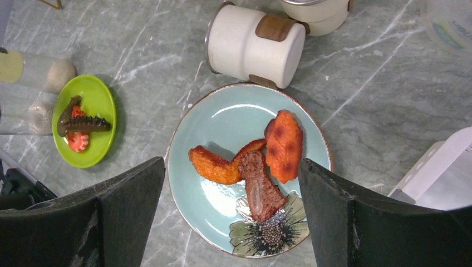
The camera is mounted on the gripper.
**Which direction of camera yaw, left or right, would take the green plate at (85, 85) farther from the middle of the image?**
right

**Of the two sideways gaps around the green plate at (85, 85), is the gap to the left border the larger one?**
no

